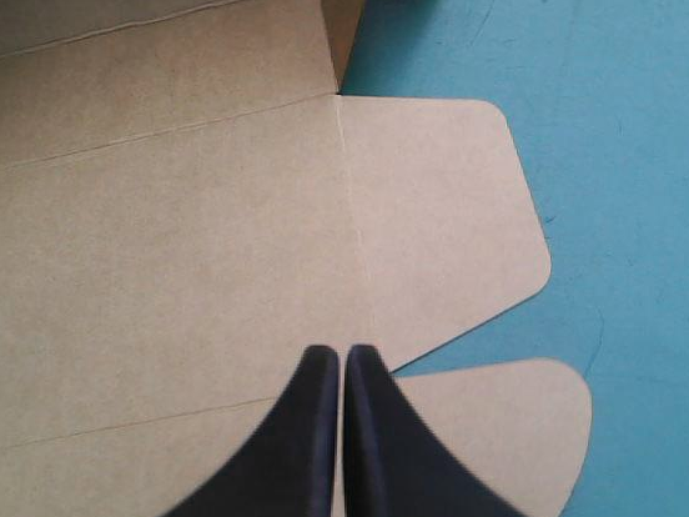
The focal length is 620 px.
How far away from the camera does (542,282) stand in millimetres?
325

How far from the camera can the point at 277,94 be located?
38.9cm

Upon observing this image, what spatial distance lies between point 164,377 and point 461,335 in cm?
15.7

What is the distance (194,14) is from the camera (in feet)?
1.390

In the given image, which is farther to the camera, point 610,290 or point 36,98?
point 36,98

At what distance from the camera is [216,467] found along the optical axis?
0.308 meters

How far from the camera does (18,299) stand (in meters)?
0.359

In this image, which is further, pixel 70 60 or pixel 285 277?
pixel 70 60

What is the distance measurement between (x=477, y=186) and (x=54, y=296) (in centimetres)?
25.0

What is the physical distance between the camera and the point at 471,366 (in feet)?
1.032

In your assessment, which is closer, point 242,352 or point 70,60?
point 242,352

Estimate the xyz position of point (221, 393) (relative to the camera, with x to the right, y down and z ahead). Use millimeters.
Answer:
(-63, 69, 321)

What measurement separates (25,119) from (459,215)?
0.966 ft

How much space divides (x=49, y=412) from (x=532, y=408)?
0.248m

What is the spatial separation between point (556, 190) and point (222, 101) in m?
0.211

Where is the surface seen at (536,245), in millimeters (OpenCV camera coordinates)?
(102, -7, 332)

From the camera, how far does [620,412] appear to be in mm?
299

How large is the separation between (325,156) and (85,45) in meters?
0.201

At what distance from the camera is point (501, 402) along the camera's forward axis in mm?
306

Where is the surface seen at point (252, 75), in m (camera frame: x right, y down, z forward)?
(-0.060, -0.120, 0.397)

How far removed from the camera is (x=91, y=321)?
1.138ft
